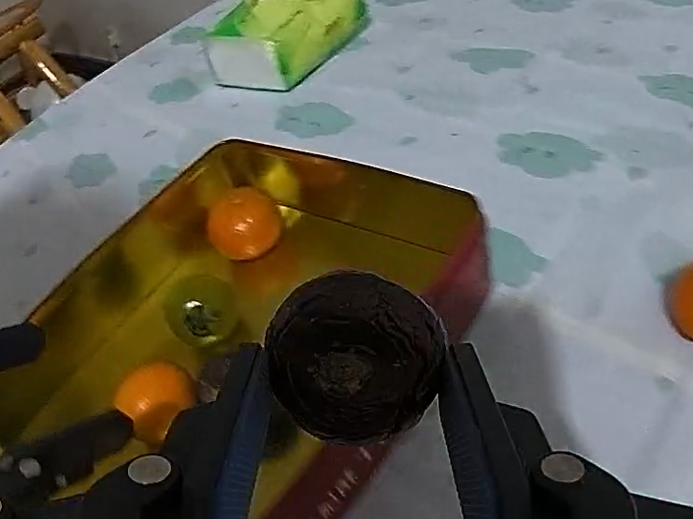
The Euclidean distance from the dark round fruit at pixel (355, 352) to the tray at pixel (350, 216) measures 20 cm.
Of the dark round fruit at pixel (355, 352) and the tray at pixel (350, 216), the shallower in depth is the dark round fruit.
To fit around the dark round fruit at pixel (355, 352), the fingers should spread 4 cm.
